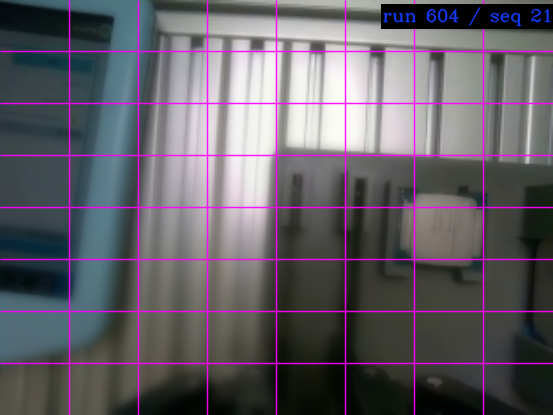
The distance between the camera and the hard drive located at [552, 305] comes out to 19.8 cm.
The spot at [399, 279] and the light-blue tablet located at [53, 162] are 22.0 cm apart.
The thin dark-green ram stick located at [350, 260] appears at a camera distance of 20.8 cm.
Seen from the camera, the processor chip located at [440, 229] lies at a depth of 20.8 cm.
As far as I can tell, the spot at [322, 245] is 22.3 cm from the camera.
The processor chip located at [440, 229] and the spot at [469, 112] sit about 8.4 cm from each other.
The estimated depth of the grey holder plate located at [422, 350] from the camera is 22.0 cm.
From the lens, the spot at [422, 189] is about 22.1 cm away.
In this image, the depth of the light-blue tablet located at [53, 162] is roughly 20.3 cm.
